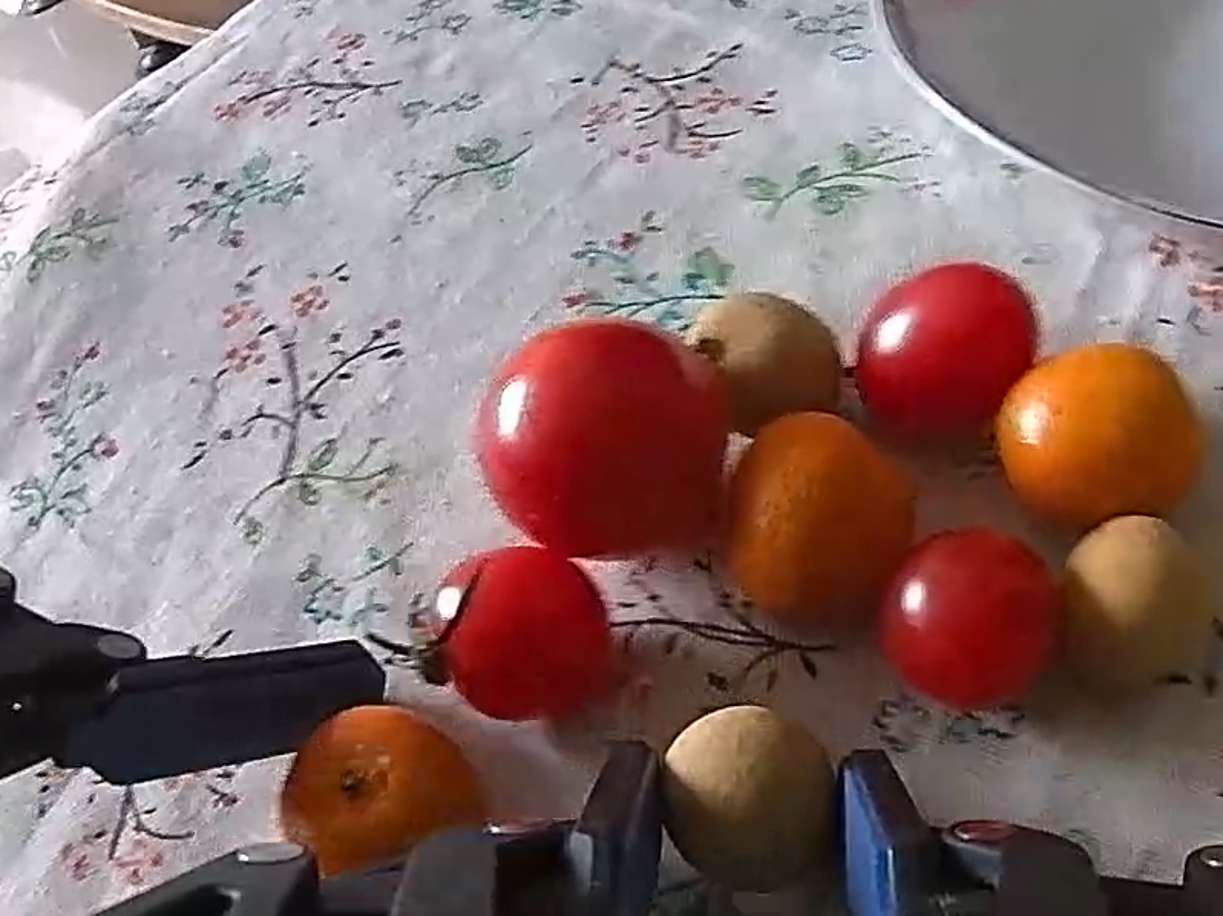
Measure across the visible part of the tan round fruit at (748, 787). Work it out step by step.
Real size ≈ 2.3 cm
Edge pixels: (748, 705), (748, 893)
Size in the image = 893 - 705 = 188 px
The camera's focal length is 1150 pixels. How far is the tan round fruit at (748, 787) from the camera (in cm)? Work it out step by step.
Distance = focal length · real size / size in the image = 1150 · 2.3 / 188 = 14.1 cm
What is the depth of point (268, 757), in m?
0.172
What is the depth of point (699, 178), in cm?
26.3
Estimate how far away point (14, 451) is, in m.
0.243
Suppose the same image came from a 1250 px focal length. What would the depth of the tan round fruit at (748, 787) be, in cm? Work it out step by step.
Distance = focal length · real size / size in the image = 1250 · 2.3 / 188 = 15.3 cm
